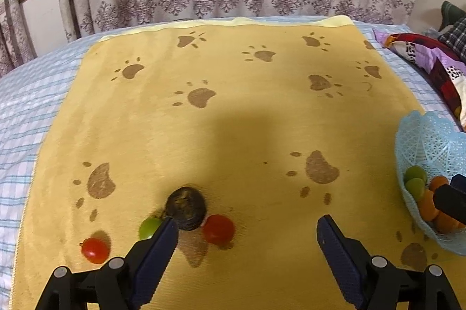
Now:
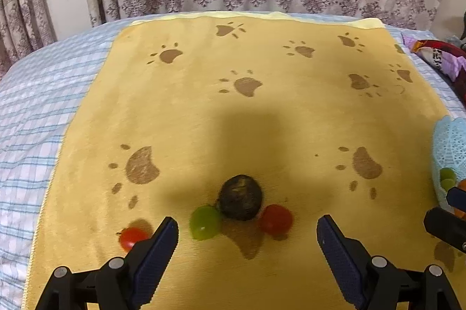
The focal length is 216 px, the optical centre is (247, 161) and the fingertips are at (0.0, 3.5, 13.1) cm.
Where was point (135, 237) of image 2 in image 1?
[94, 246]
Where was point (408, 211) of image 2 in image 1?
[368, 215]
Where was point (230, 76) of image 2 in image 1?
[185, 88]
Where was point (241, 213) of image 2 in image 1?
[184, 224]
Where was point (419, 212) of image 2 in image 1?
[381, 216]
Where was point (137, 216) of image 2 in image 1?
[97, 227]
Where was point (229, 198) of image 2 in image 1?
[173, 210]
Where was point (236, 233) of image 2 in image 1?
[182, 242]
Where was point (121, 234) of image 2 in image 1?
[83, 244]
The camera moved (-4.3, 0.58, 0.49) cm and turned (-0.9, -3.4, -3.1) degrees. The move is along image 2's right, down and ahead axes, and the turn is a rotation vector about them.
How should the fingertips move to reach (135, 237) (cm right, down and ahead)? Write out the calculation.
Match in image 1: (94, 246)
Lens distortion: too large to triangulate
Depth by eye: about 15.4 cm
Right of the camera: about -9.3 cm
Down from the camera: about 6.3 cm
From the fingertips = (right, down, depth) - fingertips = (-9.3, 6.3, 15.4) - (0.0, 3.5, 13.1) = (-9.3, 2.8, 2.3) cm
Would closing now pinch that exact spot? no
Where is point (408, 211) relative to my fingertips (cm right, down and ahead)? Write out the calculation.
Match in image 1: (368, 215)
Lens distortion: too large to triangulate
Depth by eye: about 19.6 cm
Right of the camera: about 18.8 cm
Down from the camera: about 5.8 cm
From the fingertips = (right, down, depth) - fingertips = (18.8, 5.8, 19.6) - (0.0, 3.5, 13.1) = (18.8, 2.3, 6.5) cm
Would closing now pinch that exact spot? no
